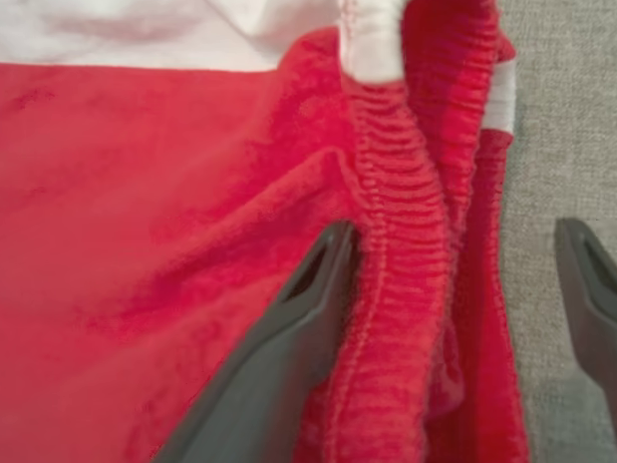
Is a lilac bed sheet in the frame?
no
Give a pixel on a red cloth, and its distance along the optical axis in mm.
49,236, 158 mm
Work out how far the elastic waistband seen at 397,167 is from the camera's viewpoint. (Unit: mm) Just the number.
91
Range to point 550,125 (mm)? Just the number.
113
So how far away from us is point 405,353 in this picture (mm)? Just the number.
92
